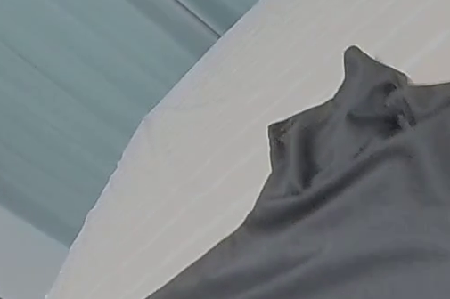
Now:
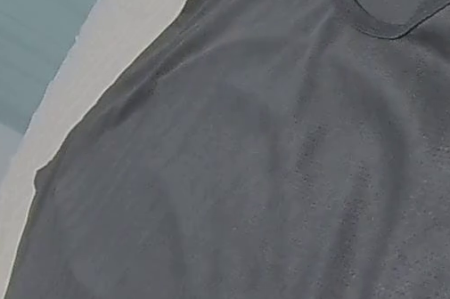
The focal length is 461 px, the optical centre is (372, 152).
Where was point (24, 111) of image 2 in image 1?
[63, 223]
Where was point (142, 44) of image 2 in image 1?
[192, 234]
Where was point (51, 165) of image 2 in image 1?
out of view
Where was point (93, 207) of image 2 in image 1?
out of view
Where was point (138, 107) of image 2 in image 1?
out of view
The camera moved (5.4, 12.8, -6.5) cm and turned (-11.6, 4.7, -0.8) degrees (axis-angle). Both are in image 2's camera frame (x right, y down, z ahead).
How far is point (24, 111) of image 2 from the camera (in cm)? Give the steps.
In image 1: (63, 223)
Lens distortion: too large to triangulate
Estimated depth ≈ 218.6 cm
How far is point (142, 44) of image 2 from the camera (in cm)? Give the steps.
In image 1: (192, 234)
Lens distortion: too large to triangulate
Estimated depth ≈ 54.7 cm
